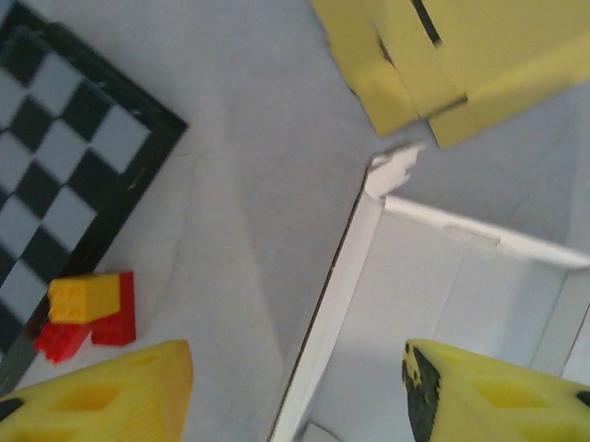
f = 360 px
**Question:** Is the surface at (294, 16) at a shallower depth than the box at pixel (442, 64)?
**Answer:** no

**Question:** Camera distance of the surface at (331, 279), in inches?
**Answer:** Looks like 11.2 in.

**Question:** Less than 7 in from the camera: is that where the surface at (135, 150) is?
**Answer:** no

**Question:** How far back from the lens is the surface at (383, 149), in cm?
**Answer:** Estimated at 27.4 cm.

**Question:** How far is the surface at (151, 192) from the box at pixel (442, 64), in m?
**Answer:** About 0.255 m.

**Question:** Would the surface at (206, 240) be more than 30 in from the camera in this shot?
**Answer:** no

